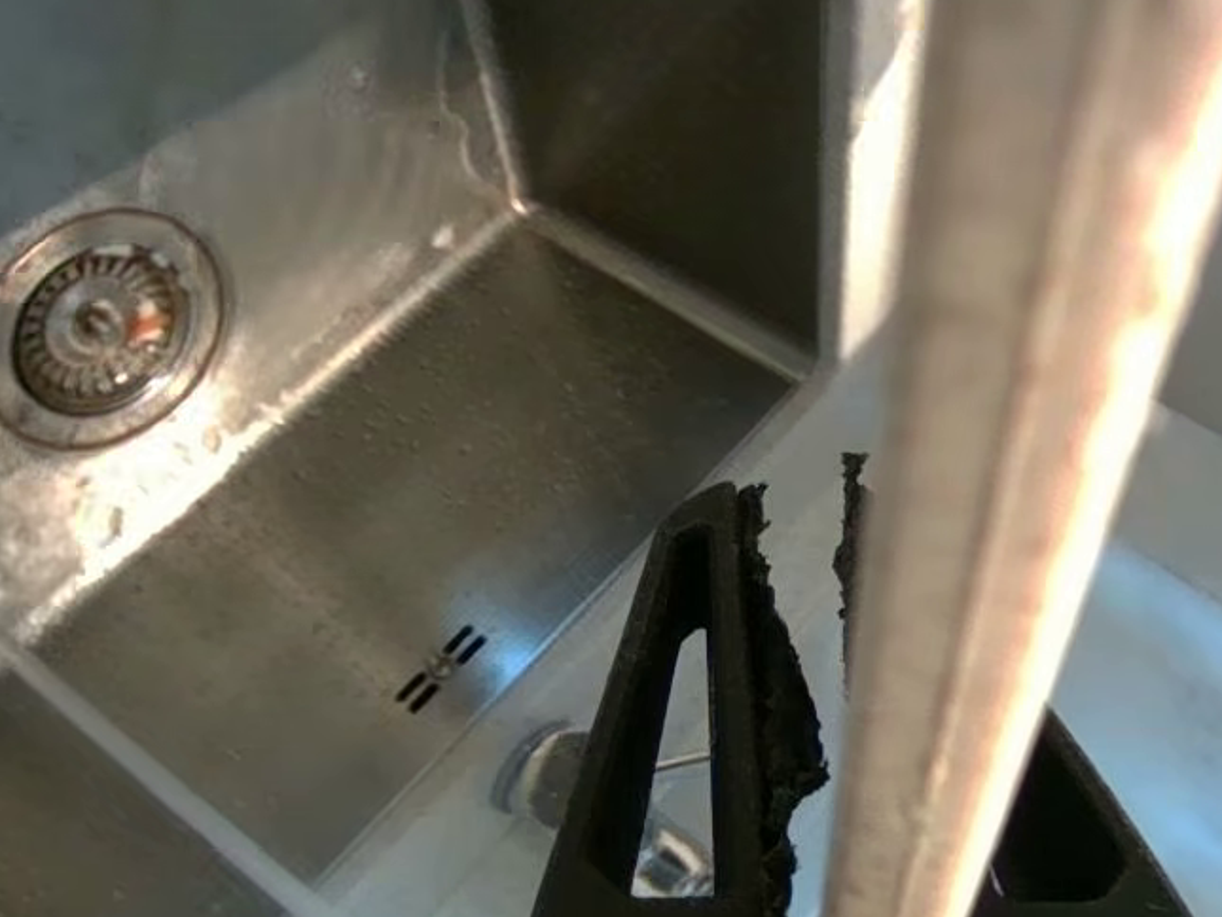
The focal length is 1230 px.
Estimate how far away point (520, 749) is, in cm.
57.6
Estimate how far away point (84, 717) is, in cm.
57.0
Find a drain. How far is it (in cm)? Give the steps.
Location: (97, 321)
Edges: (5, 422), (193, 234)
Size in pixels = sqrt((193 - 5)^2 + (422 - 234)^2) = 266 px
Physical size: about 11.5 cm
Depth = focal length * physical size / size in pixels = 1230 * 11.5 / 266 = 53.2 cm
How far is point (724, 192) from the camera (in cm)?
58.9
